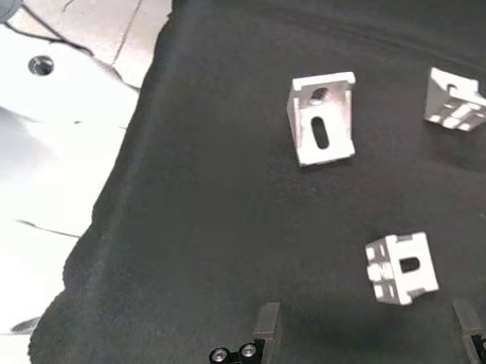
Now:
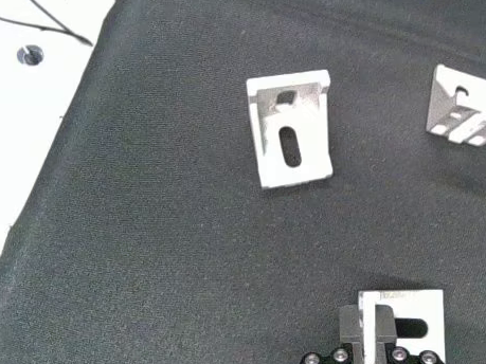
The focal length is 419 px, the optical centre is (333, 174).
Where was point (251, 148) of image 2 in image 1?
[289, 135]
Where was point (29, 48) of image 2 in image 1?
[39, 58]
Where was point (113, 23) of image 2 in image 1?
[172, 37]
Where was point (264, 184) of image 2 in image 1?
[301, 162]
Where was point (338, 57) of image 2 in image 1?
[353, 62]
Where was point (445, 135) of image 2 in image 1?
[439, 123]
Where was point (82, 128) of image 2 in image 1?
[155, 120]
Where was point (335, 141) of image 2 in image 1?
[354, 128]
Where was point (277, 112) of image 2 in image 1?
[310, 105]
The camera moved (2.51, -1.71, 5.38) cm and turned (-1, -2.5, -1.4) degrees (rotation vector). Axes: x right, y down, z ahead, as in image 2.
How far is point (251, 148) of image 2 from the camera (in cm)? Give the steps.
In image 1: (289, 135)
Lens distortion: small
Without the rotation = (289, 135) rotated by (1, 2.5, 1.4) degrees = (308, 127)
Disparity in x = 308 - 251 = 57 px
Pixels from centre = 308 - 333 = -25 px
Depth = (focal length * move right - pixels from centre * move ahead) / disparity = (419 * 2.51 - (-25) * 5.38) / 57 = (1051.69 - (-134.5)) / 57 = 1186.19 / 57 = 20.8 cm
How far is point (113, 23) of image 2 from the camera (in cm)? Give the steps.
In image 1: (172, 37)
Lens distortion: small
Without the rotation = (172, 37) rotated by (1, 2.5, 1.4) degrees = (195, 27)
Disparity in x = 195 - 113 = 82 px
Pixels from centre = 195 - 333 = -138 px
Depth = (focal length * move right - pixels from centre * move ahead) / disparity = (419 * 2.51 - (-138) * 5.38) / 82 = (1051.69 - (-742.44)) / 82 = 1794.13 / 82 = 21.9 cm
